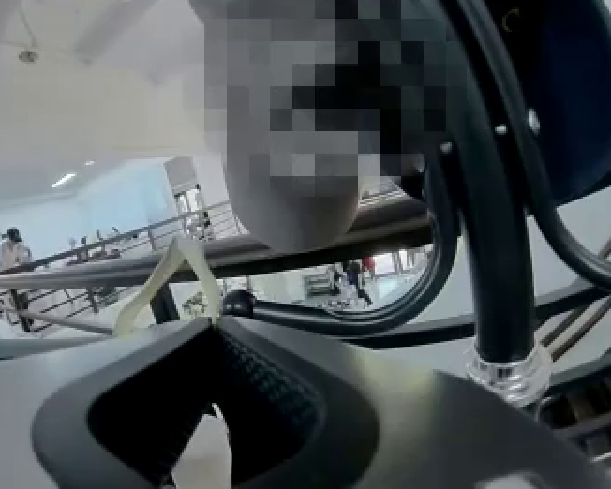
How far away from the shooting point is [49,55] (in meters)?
1.966

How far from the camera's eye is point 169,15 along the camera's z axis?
2459 millimetres

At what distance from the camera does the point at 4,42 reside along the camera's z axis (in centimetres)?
137.1

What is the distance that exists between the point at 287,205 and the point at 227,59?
104 millimetres

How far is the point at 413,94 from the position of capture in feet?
0.388

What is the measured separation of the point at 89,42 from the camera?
216.6cm

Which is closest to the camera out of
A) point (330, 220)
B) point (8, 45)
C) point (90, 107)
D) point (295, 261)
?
point (330, 220)

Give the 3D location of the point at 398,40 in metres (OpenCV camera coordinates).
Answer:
(0.047, -0.087, 0.109)

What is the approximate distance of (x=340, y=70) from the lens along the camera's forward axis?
0.399 ft

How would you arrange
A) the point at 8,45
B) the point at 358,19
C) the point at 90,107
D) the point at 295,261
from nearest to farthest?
the point at 358,19
the point at 295,261
the point at 8,45
the point at 90,107

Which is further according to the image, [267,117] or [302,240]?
[302,240]

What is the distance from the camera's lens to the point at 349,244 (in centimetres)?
45.2

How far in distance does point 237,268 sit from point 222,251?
0.144 feet

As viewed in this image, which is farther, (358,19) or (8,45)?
(8,45)

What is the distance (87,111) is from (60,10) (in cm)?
168.1

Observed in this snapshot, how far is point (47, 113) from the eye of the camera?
2.525m

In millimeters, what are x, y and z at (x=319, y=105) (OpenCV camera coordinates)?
(9, -66, 128)

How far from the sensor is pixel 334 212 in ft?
0.710

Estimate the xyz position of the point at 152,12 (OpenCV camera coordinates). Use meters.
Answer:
(-1.650, -2.701, 2.256)

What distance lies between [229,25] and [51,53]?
400.8 cm

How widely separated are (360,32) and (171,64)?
4779mm

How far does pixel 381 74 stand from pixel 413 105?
0.068ft

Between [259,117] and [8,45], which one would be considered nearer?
[259,117]
